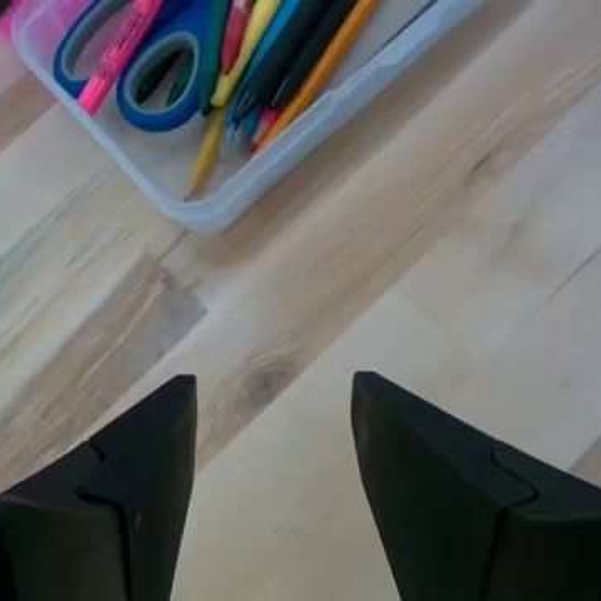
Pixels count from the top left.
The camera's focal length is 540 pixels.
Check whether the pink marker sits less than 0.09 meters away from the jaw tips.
no
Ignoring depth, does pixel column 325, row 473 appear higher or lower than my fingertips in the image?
Pixel column 325, row 473 is lower in the image.
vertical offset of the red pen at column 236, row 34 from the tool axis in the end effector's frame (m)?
0.085 meters up relative to the gripper axis.
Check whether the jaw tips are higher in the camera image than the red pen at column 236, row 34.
No.
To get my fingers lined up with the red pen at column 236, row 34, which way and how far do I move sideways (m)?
0.007 meters left.
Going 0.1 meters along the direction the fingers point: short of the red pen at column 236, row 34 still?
yes
